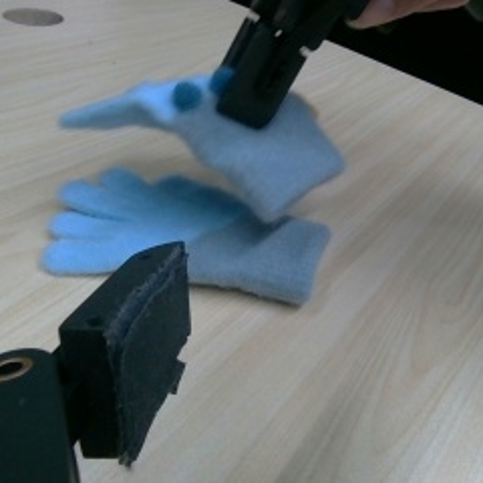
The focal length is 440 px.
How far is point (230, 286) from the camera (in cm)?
20.2
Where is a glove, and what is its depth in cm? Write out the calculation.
Location: (258, 256)
Endpoints: (55, 218), (323, 250)
Span in the image = sqrt((323 - 55)^2 + (250 - 218)^2) = 270 px
Actual span ≈ 13.3 cm
Depth = focal length * actual span / span in the image = 440 * 13.3 / 270 = 21.7 cm
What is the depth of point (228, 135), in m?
0.186
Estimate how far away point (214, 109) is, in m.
0.186
